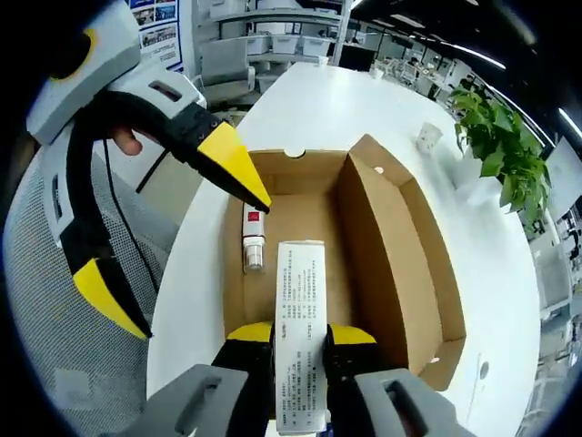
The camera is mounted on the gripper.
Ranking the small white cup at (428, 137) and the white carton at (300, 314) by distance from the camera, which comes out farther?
Farther: the small white cup

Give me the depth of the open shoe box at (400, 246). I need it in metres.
Estimated at 0.209 metres.

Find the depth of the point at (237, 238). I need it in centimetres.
It's 22.2 centimetres away.

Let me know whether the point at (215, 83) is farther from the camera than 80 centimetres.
Yes

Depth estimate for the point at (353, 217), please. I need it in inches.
Roughly 9.8 inches from the viewpoint.

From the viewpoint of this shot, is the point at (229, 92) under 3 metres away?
Yes

